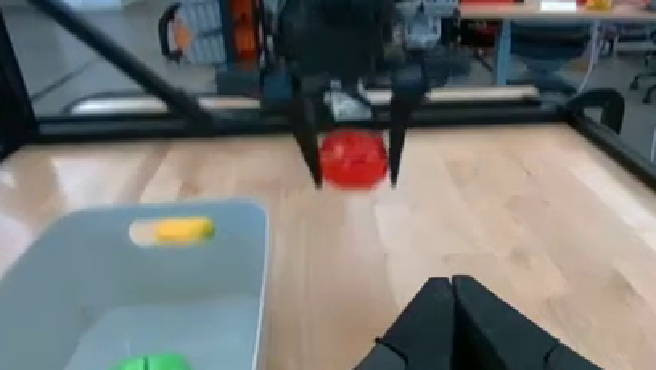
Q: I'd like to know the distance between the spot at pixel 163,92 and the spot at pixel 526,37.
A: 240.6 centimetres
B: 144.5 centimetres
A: A
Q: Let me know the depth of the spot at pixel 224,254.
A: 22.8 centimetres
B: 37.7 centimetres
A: B
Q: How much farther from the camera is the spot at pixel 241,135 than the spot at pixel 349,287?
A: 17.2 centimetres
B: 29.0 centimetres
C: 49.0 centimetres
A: B
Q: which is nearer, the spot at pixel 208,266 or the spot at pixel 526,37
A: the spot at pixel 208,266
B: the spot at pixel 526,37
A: A
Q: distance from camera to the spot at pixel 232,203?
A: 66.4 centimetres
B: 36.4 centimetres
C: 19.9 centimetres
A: B
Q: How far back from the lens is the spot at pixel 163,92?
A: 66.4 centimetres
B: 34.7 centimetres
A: A
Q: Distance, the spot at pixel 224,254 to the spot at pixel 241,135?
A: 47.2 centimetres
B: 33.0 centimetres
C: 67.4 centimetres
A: B
